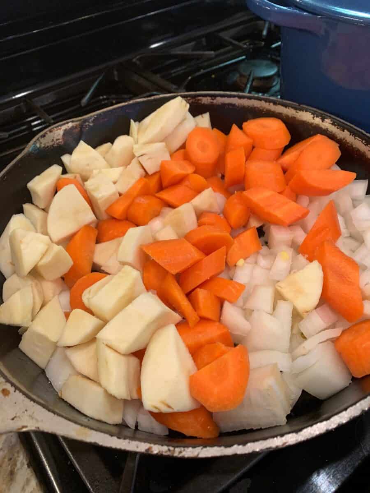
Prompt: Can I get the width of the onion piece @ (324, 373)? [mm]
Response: 27 millimetres, roughly.

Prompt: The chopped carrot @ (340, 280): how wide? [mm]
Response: Approximately 22 millimetres.

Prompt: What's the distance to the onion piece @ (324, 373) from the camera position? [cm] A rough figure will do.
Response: 35 centimetres, roughly.

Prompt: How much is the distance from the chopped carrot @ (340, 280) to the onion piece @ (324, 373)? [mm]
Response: My estimate is 56 millimetres.

